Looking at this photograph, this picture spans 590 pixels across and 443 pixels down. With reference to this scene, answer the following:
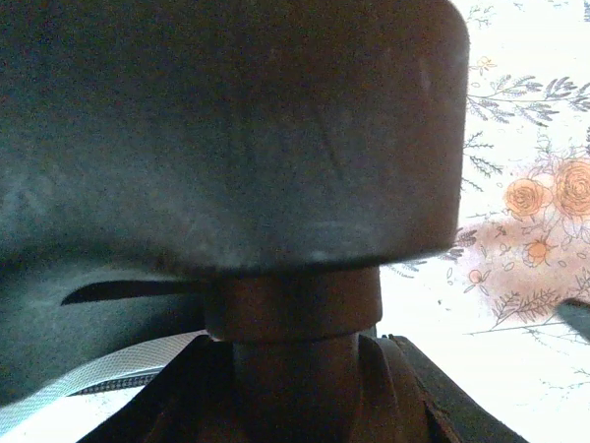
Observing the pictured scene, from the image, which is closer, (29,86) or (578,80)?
(29,86)

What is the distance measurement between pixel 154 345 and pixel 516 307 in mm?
241

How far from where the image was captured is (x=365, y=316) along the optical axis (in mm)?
73

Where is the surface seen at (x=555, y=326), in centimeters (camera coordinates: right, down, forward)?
(18.2, 7.3, 26.7)

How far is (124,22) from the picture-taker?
0.05 m

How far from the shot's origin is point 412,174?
6.4 cm

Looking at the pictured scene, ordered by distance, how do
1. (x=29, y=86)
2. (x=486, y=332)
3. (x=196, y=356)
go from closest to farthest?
(x=29, y=86) → (x=196, y=356) → (x=486, y=332)

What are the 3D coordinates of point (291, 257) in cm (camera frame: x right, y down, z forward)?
(-0.1, 0.6, 6.1)

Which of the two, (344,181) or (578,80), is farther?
(578,80)

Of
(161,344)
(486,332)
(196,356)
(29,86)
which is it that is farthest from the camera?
(486,332)

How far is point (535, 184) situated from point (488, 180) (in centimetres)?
3.5

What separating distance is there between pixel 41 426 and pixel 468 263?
299 mm

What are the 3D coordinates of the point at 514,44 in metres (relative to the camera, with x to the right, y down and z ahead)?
(0.154, -0.124, 0.267)

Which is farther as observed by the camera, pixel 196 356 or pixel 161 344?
pixel 161 344

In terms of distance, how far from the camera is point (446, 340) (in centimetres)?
26.1

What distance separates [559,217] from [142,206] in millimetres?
296

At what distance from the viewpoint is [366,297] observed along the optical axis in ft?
0.24

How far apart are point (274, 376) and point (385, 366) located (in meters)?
0.02

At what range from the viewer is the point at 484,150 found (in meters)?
0.26

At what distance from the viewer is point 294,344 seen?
70mm

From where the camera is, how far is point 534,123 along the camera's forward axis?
26.7 cm

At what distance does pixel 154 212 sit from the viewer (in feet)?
0.19

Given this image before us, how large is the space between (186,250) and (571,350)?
0.31m
